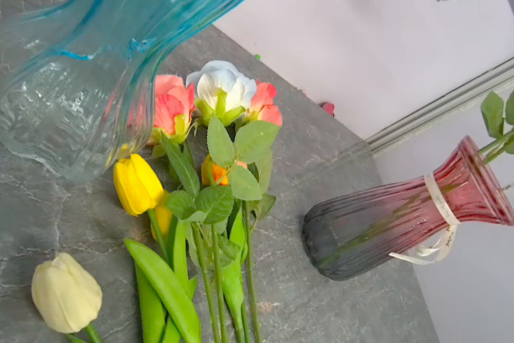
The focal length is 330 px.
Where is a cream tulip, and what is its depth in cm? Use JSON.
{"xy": [65, 289], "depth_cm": 19.4}
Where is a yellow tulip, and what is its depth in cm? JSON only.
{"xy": [140, 191], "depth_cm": 25.3}
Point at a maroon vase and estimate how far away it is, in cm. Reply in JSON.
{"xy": [369, 224], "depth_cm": 41.0}
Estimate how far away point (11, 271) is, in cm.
20.9
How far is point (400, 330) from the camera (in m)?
0.557
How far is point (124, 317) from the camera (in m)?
0.247
